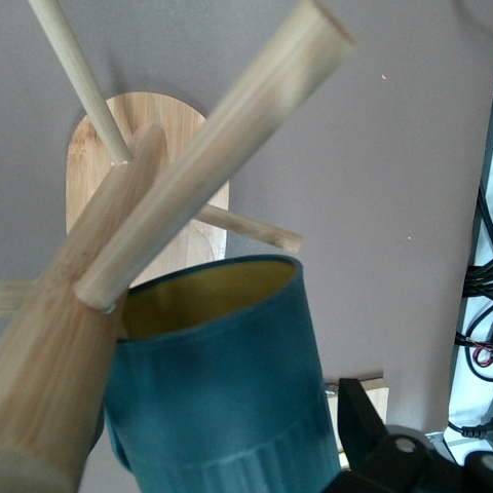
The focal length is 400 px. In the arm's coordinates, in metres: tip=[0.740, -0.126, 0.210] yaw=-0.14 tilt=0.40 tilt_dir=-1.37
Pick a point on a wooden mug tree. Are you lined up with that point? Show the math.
Wooden mug tree: pixel (17, 433)
Going straight down, the gripper lands at: (200, 220)
Error right in the picture ≈ -0.036 m
Error up in the picture ≈ 0.074 m, ignoring height (the point only appears below the landing spot because of the viewpoint)
Picture right, in the arm's axes = (cos(yaw), sin(yaw)) = (cos(-0.14), sin(-0.14)) = (0.990, -0.140)
Picture up, in the arm's axes = (-sin(yaw), cos(yaw)) = (0.140, 0.990)
Move = error right × picture right + error up × picture up = -0.036 × (0.990, -0.140) + 0.074 × (0.140, 0.990) = (-0.025, 0.078) m
New position = tip + move = (0.740, -0.126) + (-0.025, 0.078) = (0.715, -0.048) m
Distance to move = √((-0.025)² + 0.078²) = 0.082 m
Lined up (within 0.02 m)? 0.082 ≥ 0.02, so no
